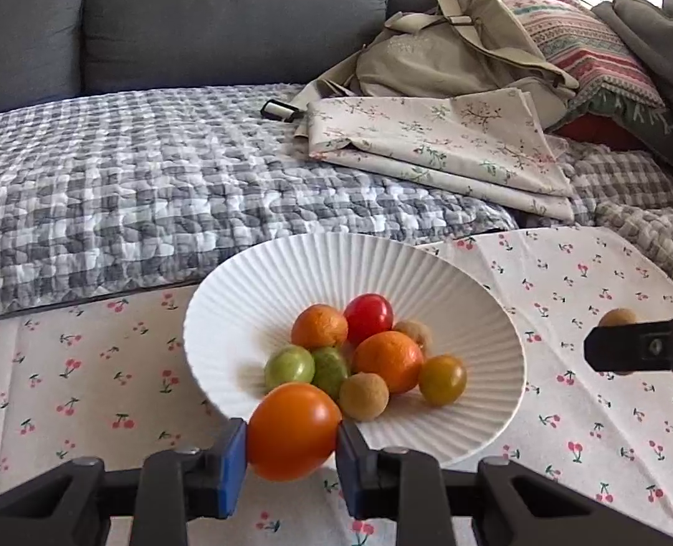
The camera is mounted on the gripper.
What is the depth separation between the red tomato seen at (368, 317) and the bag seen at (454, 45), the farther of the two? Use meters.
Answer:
0.381 m
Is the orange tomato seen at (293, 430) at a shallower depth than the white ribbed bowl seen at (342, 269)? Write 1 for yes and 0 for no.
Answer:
1
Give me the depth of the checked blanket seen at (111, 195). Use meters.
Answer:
0.369 m
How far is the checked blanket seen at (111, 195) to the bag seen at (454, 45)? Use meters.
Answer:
0.588 m
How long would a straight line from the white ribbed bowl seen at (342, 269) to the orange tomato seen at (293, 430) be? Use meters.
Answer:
0.223 m
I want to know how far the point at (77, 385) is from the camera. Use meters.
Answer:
0.272 m
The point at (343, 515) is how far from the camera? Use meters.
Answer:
0.221 m
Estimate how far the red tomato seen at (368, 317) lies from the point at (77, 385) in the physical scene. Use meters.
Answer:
0.203 m
